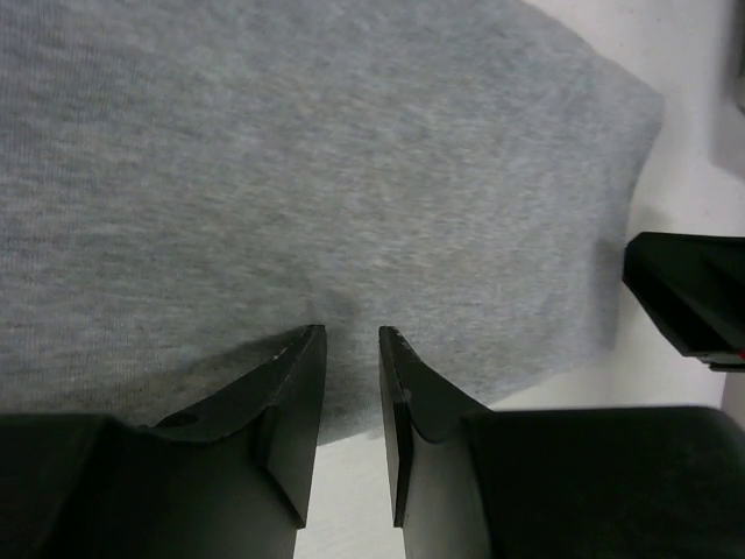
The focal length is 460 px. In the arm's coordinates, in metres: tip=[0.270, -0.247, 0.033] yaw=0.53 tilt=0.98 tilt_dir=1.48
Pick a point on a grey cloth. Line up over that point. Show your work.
Grey cloth: at (231, 174)
Going straight down, the gripper lands at: (328, 330)
Offset right in the picture ~ -0.035 m
Offset up in the picture ~ 0.051 m
Picture right, in the arm's axes = (cos(yaw), sin(yaw)) = (cos(0.53), sin(0.53)) = (0.863, 0.506)
Picture up, in the arm's axes = (-sin(yaw), cos(yaw)) = (-0.506, 0.863)
Move = offset right * picture right + offset up * picture up = -0.035 * (0.863, 0.506) + 0.051 * (-0.506, 0.863) = (-0.056, 0.026) m
Goal = tip + move = (0.270, -0.247) + (-0.056, 0.026) = (0.214, -0.221) m
Length of the move = sqrt((-0.056)**2 + 0.026**2) = 0.062 m
Lined up before moving (within 0.02 m)? 0.062 >= 0.02, so no
